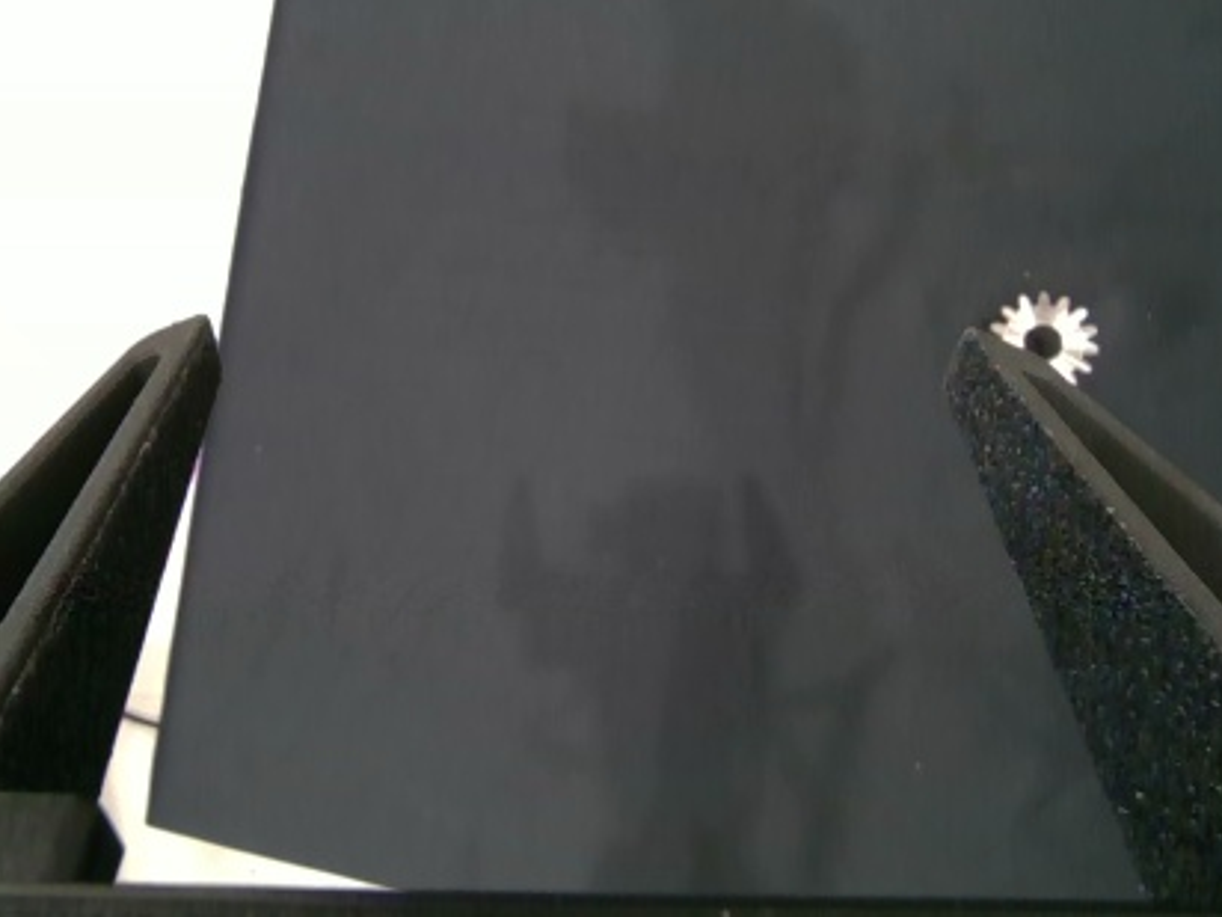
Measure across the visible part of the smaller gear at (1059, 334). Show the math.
True size ≈ 3.7 cm
Opposite edges: (1015, 305), (1092, 355)
Size in the image = √((1092 − 1015)² + (355 − 305)²) = 92 px
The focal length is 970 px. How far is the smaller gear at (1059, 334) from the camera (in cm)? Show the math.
Depth = focal length × true size ÷ size in the image = 970 × 3.7 ÷ 92 = 39.0 cm
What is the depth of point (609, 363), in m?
0.457
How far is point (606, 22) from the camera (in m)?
0.468
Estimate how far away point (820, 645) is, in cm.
43.1
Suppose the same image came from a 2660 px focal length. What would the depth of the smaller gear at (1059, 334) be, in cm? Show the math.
Depth = focal length × true size ÷ size in the image = 2660 × 3.7 ÷ 92 = 107.0 cm
